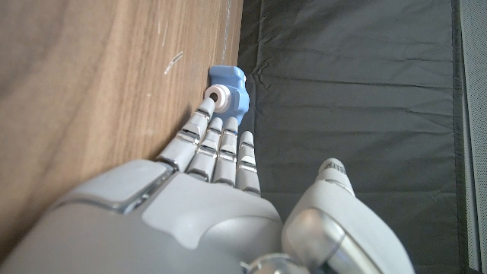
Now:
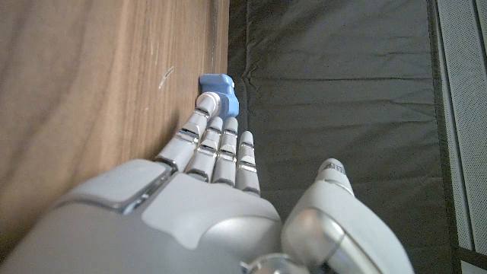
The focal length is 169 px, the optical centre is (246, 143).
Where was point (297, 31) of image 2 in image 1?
[312, 30]
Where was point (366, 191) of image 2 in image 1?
[374, 201]
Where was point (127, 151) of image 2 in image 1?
[122, 141]
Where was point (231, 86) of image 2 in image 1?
[243, 80]
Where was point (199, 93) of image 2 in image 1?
[208, 85]
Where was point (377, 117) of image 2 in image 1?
[390, 125]
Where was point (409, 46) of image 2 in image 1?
[430, 52]
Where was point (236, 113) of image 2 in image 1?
[246, 109]
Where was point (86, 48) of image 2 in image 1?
[73, 8]
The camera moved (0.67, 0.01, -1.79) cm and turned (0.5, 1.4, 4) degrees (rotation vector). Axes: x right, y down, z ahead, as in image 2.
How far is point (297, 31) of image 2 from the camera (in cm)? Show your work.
Same point in image 1: (312, 30)
Lens distortion: small, but non-square pixels can throw off triangulation
Estimated depth: about 79.0 cm
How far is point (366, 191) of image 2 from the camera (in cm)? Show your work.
Same point in image 1: (374, 201)
Lens distortion: small
Without the rotation = (374, 201) rotated by (-0.5, -1.4, -4) degrees = (372, 193)
Shift in x = 372 - 366 = 6 px, too small to triangulate
Estimated depth: about 70.6 cm
